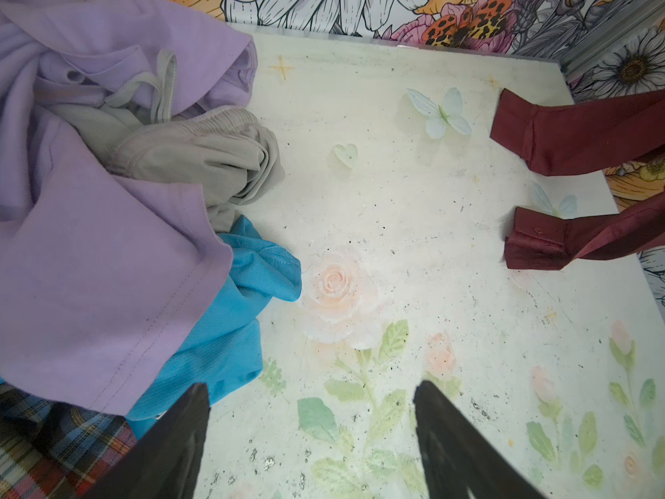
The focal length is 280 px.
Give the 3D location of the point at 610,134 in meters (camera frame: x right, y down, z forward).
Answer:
(0.402, -0.157, 0.430)

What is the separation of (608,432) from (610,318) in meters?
0.153

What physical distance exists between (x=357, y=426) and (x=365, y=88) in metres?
0.399

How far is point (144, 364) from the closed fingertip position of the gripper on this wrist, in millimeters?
117

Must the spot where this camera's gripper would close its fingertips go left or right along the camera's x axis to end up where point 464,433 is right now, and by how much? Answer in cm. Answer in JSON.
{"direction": "right", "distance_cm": 4.0}

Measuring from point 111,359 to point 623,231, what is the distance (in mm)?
532

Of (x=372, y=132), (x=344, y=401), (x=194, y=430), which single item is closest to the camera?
(x=194, y=430)

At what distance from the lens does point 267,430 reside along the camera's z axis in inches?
10.43

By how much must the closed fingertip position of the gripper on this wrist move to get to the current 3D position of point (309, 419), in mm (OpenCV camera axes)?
(-16, 108, 185)

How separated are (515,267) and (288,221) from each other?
32.9 cm

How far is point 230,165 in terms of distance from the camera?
230 millimetres

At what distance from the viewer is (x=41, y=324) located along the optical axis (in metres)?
0.134

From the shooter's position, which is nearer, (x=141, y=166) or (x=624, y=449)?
(x=141, y=166)

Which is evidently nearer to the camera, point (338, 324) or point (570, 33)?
point (338, 324)

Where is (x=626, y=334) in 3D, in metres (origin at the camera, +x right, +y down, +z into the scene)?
(0.450, 0.121, 0.468)

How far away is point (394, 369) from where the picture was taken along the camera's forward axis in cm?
32.3

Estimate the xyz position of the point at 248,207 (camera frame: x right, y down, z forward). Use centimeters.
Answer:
(-9.4, -4.4, 30.3)

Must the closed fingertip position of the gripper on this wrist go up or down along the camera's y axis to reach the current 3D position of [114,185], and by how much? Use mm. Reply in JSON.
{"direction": "up", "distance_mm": 82}

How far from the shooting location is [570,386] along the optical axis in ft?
1.333

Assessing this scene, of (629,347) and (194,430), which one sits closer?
(194,430)

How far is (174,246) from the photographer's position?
6.20 inches

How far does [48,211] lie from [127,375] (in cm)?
9.3

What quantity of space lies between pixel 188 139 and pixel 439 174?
336 mm

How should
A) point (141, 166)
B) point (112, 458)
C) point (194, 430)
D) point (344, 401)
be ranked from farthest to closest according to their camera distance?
1. point (344, 401)
2. point (112, 458)
3. point (141, 166)
4. point (194, 430)

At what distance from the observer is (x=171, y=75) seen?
0.752 ft

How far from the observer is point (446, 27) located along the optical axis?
470 mm

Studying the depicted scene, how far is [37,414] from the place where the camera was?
191 millimetres
